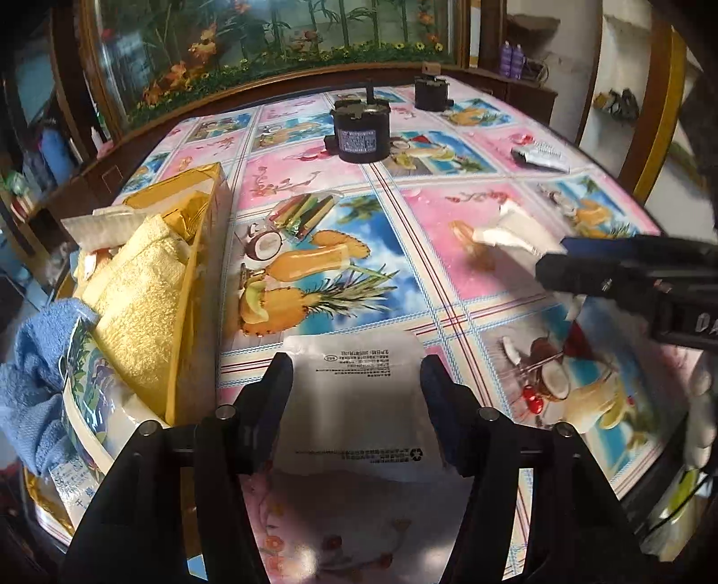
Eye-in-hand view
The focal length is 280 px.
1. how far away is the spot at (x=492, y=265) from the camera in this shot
Its depth is about 17.5 centimeters.
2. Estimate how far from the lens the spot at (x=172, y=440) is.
Approximately 6.4 centimeters.
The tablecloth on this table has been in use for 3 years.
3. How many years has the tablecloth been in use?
The tablecloth has been in use for 3 years.
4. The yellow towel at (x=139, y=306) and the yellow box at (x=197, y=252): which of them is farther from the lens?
The yellow box is deeper.
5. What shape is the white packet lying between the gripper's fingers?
roughly rectangular
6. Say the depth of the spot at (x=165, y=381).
Approximately 10.7 centimeters.
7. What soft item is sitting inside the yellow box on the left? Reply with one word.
Towel
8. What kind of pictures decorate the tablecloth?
It has pictures of tropical fruit and drinks set in a grid of square panels.
